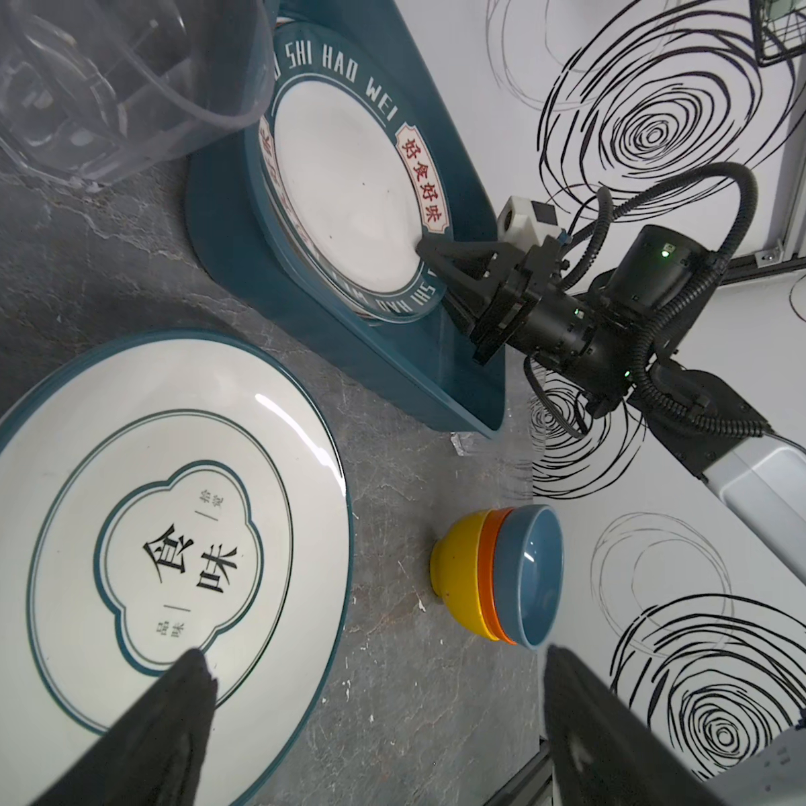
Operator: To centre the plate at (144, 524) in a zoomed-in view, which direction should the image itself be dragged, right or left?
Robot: right
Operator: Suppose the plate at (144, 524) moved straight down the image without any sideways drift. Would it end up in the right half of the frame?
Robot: no
